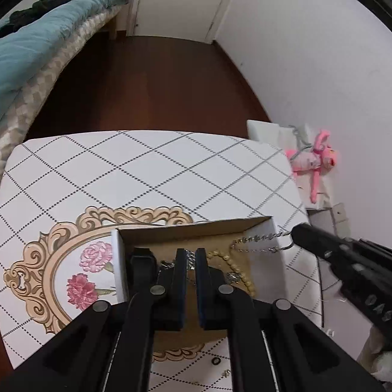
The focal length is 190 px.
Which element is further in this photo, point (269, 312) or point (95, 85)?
point (95, 85)

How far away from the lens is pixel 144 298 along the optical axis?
73mm

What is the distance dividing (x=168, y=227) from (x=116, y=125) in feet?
2.684

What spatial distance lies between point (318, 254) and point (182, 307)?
0.346 feet

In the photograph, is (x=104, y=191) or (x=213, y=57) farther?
(x=213, y=57)

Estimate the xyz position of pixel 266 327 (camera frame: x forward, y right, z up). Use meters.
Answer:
(0.063, 0.033, -0.058)

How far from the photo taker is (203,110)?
1000 mm

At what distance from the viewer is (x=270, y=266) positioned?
202 mm

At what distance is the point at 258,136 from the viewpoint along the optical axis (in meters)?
0.730

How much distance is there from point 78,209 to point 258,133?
0.733 meters

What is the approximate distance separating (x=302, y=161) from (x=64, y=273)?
827 mm

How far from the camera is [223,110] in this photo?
1.055m

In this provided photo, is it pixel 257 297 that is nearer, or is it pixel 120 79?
pixel 257 297

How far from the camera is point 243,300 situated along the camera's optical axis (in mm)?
71

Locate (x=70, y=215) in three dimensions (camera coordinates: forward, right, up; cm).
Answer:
(20.0, -16.3, -2.3)

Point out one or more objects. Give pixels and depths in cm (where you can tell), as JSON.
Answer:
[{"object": "thinner twisted chain", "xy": [258, 239]}, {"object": "pink plush toy", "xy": [316, 160], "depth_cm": 65.0}, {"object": "open cardboard box", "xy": [192, 230]}, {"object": "black band", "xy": [142, 260]}, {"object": "table", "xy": [126, 168], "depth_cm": 24.9}, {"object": "pale bead bracelet", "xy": [237, 267]}]

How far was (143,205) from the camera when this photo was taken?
23.6 centimetres

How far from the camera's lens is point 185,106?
3.185 feet
